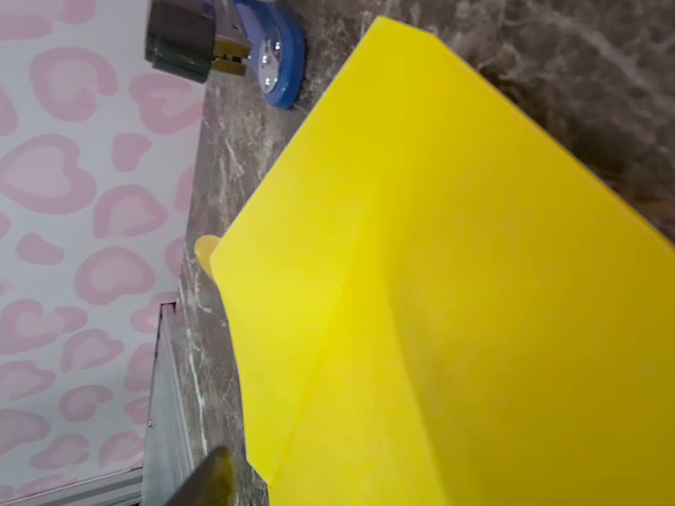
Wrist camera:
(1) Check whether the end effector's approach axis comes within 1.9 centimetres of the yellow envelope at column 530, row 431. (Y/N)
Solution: N
